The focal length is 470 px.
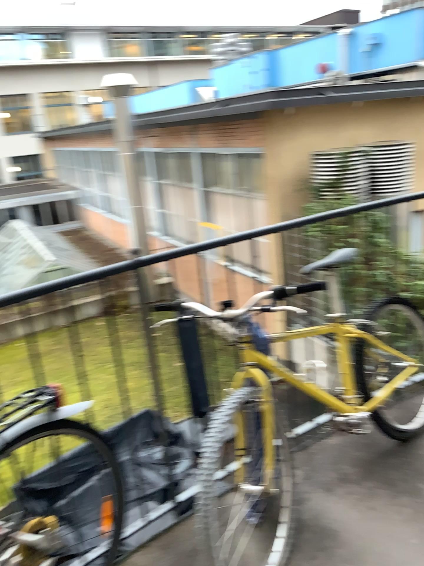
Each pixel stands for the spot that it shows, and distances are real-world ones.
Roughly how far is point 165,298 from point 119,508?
0.72 m

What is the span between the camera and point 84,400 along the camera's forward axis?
1.47 metres

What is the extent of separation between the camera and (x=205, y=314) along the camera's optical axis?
5.08 ft

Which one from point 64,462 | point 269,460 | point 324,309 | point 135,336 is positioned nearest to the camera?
point 64,462

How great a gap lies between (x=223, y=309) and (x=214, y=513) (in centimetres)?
78

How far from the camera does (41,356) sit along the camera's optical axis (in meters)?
1.40

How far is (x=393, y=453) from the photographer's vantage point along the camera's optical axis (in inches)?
79.1

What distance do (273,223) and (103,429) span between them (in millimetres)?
1099

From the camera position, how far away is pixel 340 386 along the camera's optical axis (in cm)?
207

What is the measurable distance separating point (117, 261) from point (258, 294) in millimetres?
482

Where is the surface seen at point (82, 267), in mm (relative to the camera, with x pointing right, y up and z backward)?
(-408, 29, -1486)

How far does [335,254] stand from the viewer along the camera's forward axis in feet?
6.55

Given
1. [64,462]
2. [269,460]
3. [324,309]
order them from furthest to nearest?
[324,309] > [269,460] > [64,462]

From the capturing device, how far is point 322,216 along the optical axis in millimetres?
2012

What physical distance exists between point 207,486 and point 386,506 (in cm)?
81

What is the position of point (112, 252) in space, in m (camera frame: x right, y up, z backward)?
(-0.36, 0.09, -1.71)

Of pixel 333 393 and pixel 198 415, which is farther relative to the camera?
pixel 333 393

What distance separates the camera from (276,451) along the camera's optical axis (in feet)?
6.73

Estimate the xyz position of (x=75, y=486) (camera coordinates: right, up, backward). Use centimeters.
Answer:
(-42, -65, -145)

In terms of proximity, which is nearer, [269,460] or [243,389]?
[243,389]

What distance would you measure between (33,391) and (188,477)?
51 cm

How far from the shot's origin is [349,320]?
6.61 feet

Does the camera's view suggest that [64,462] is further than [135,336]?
No
